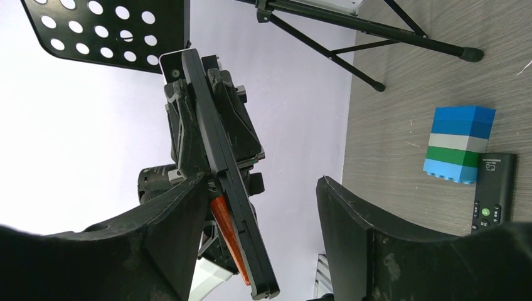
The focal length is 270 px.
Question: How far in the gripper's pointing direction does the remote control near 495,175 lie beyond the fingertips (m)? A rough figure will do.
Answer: 0.10 meters

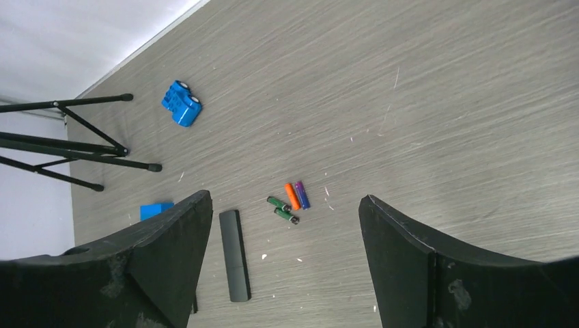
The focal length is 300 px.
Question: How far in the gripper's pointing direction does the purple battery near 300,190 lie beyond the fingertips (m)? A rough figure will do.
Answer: 0.18 meters

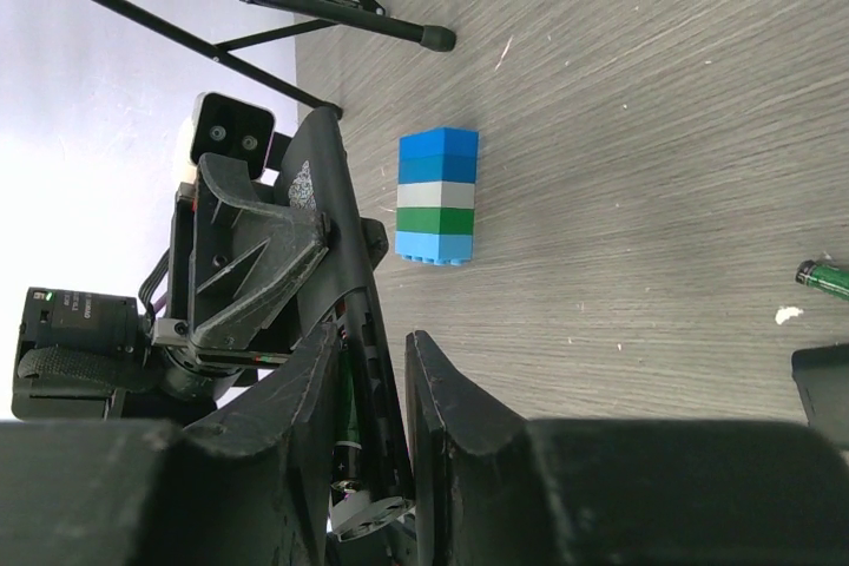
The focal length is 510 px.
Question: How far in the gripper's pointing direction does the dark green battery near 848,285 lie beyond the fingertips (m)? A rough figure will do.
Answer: 0.04 meters

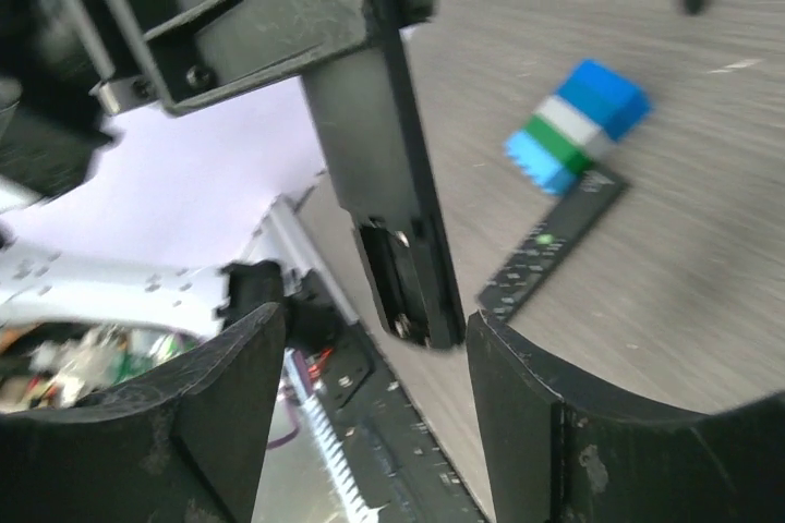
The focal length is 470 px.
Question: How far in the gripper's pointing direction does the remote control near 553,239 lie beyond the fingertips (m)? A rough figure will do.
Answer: 0.18 meters

